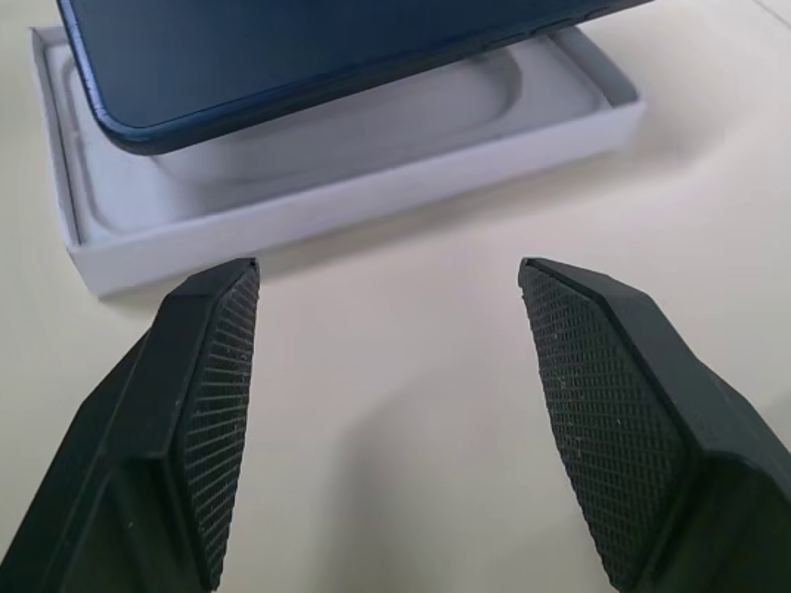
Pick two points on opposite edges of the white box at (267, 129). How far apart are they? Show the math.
Physical size ≈ 19.6 cm
Edges: (52, 165), (618, 71)
Apparent size = √((618 - 52)² + (165 - 71)²) = 574 px
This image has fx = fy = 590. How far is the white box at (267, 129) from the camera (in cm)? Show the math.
Depth = focal length × physical size / apparent size = 590 × 19.6 / 574 = 20.1 cm
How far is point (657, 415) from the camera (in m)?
0.061
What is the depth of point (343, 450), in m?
0.139
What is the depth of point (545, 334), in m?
0.094
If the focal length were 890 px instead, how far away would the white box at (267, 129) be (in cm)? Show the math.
Depth = focal length × physical size / apparent size = 890 × 19.6 / 574 = 30.4 cm
